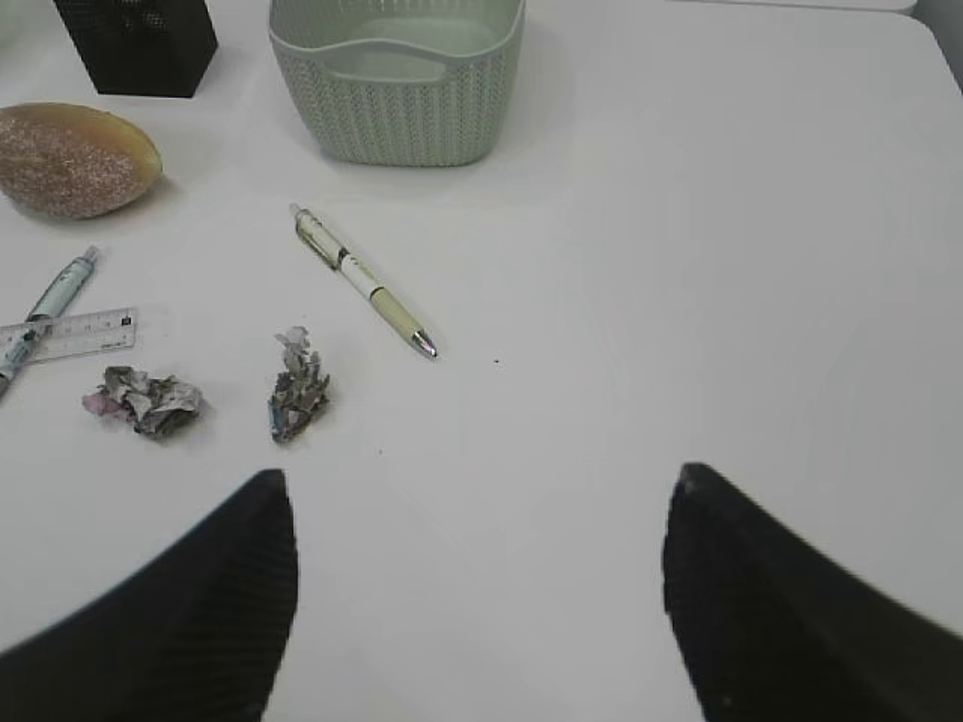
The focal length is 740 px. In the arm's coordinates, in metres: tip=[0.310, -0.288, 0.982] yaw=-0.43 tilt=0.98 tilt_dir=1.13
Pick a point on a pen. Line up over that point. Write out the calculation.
Pen: pixel (312, 232)
Where the gripper would land: (463, 672)
Offset right in the picture: about -0.089 m
Offset up in the picture: about 0.243 m
Picture right, in the arm's axes = (cos(yaw), sin(yaw)) = (cos(-0.43), sin(-0.43)) = (0.909, -0.417)
Picture up, in the arm's axes = (-sin(yaw), cos(yaw)) = (0.417, 0.909)
Move = offset right * picture right + offset up * picture up = -0.089 * (0.909, -0.417) + 0.243 * (0.417, 0.909) = (0.020, 0.258) m
Target = tip + move = (0.310, -0.288) + (0.020, 0.258) = (0.330, -0.030) m
Distance to move = sqrt(0.020^2 + 0.258^2) = 0.259 m
Lined up before moving (within 0.02 m)? 0.259 >= 0.02, so no
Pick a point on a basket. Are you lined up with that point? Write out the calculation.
Basket: pixel (396, 81)
Where the gripper would land: (463, 672)
Offset right in the picture: about -0.038 m
Offset up in the picture: about 0.302 m
Picture right, in the arm's axes = (cos(yaw), sin(yaw)) = (cos(-0.43), sin(-0.43)) = (0.909, -0.417)
Picture up, in the arm's axes = (-sin(yaw), cos(yaw)) = (0.417, 0.909)
Move = offset right * picture right + offset up * picture up = -0.038 * (0.909, -0.417) + 0.302 * (0.417, 0.909) = (0.091, 0.290) m
Target = tip + move = (0.310, -0.288) + (0.091, 0.290) = (0.401, 0.002) m
Distance to move = sqrt(0.091^2 + 0.290^2) = 0.304 m
Lined up (within 0.02 m)? 0.304 >= 0.02, so no
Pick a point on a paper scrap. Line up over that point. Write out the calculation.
Paper scrap: pixel (298, 399)
Where the gripper would land: (463, 672)
Offset right in the picture: about -0.080 m
Offset up in the picture: about 0.123 m
Picture right, in the arm's axes = (cos(yaw), sin(yaw)) = (cos(-0.43), sin(-0.43)) = (0.909, -0.417)
Picture up, in the arm's axes = (-sin(yaw), cos(yaw)) = (0.417, 0.909)
Move = offset right * picture right + offset up * picture up = -0.080 * (0.909, -0.417) + 0.123 * (0.417, 0.909) = (-0.021, 0.145) m
Target = tip + move = (0.310, -0.288) + (-0.021, 0.145) = (0.289, -0.143) m
Distance to move = sqrt((-0.021)^2 + 0.145^2) = 0.147 m
Lined up before moving (within 0.02 m)? 0.147 >= 0.02, so no
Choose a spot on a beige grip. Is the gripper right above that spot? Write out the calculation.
Beige grip: pixel (385, 304)
Where the gripper would land: (463, 672)
Offset right in the picture: about -0.043 m
Offset up in the picture: about 0.186 m
Picture right, in the arm's axes = (cos(yaw), sin(yaw)) = (cos(-0.43), sin(-0.43)) = (0.909, -0.417)
Picture up, in the arm's axes = (-sin(yaw), cos(yaw)) = (0.417, 0.909)
Move = offset right * picture right + offset up * picture up = -0.043 * (0.909, -0.417) + 0.186 * (0.417, 0.909) = (0.038, 0.187) m
Target = tip + move = (0.310, -0.288) + (0.038, 0.187) = (0.348, -0.101) m
Distance to move = sqrt(0.038^2 + 0.187^2) = 0.191 m
Lined up (within 0.02 m)? 0.191 >= 0.02, so no
